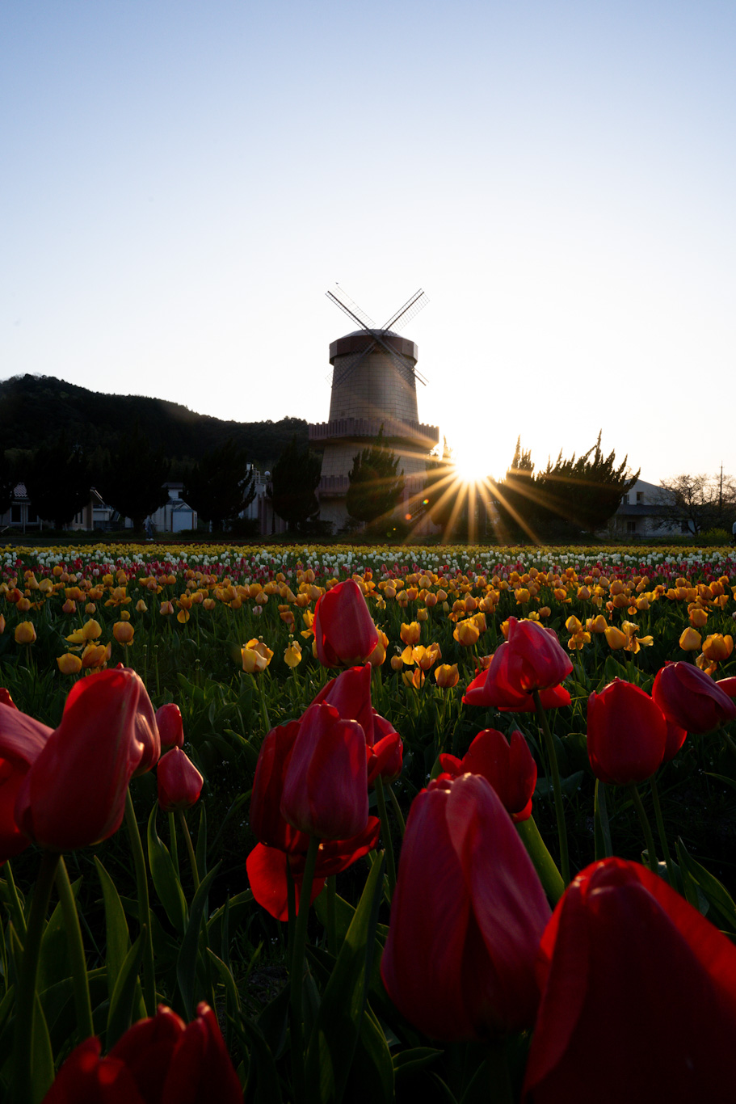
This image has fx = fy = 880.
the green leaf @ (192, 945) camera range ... 13.9 inches.
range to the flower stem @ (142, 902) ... 13.6 inches.
